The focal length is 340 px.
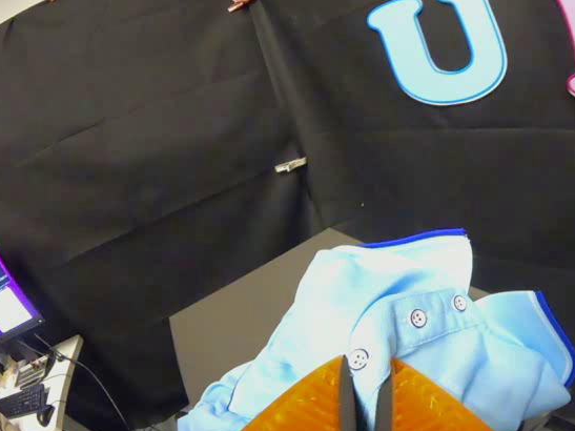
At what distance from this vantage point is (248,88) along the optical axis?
113.5cm

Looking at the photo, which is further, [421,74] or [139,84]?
[139,84]

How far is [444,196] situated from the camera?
80.7 centimetres

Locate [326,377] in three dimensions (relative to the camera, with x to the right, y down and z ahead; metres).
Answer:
(0.011, 0.072, 0.117)

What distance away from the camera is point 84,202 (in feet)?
3.041

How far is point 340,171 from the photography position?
114.7 centimetres

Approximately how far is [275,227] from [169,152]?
481 mm

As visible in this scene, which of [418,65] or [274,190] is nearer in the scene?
[418,65]

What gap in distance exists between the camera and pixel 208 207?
3.662 ft

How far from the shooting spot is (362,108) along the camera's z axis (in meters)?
0.896

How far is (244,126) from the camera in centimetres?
114.5

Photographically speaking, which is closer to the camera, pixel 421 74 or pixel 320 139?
pixel 421 74

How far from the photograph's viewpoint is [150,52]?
96.6 cm

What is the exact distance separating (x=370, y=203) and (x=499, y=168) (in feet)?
1.695

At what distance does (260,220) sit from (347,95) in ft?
1.857

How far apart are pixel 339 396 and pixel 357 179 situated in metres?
1.028

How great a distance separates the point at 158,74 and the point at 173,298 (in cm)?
85.0

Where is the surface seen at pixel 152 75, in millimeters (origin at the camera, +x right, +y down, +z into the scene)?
(-487, -523, 985)

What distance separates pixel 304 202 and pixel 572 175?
0.923 metres

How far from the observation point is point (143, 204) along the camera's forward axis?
1021 millimetres

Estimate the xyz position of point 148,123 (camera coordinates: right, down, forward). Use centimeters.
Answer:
(-47.0, -33.1, 100.2)
